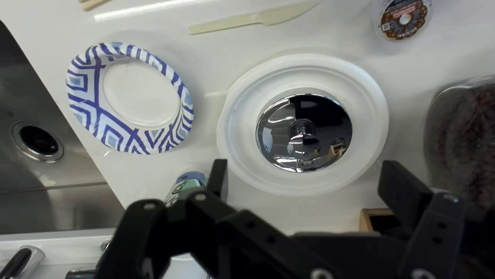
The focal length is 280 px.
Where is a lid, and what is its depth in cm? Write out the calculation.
Pixel: (304, 126)
Edge pixels: (267, 160), (340, 104)
Size in pixels = sqrt((340 - 267)^2 + (160 - 104)^2) = 92 px
True size ≈ 12.6 cm
Distance from the camera = focal length * true size / size in pixels = 280 * 12.6 / 92 = 38.3 cm
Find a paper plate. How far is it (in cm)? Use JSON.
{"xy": [131, 102], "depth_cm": 37.9}
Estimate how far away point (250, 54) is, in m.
0.34
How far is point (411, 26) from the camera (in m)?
0.26
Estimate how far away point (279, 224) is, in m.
0.52
